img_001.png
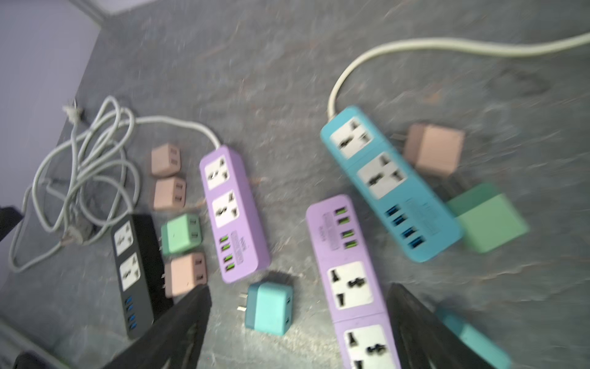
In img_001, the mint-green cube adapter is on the left.
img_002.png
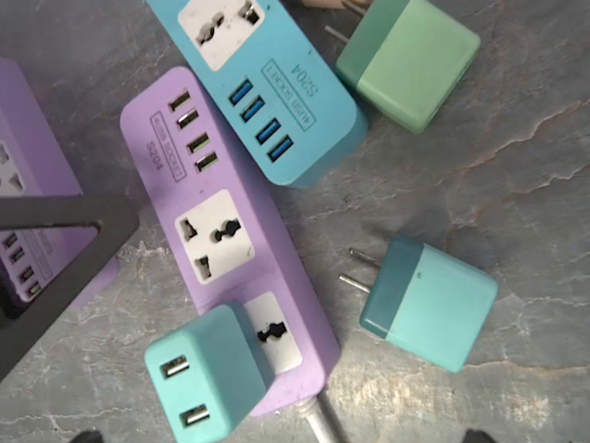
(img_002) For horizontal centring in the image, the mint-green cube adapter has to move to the left.
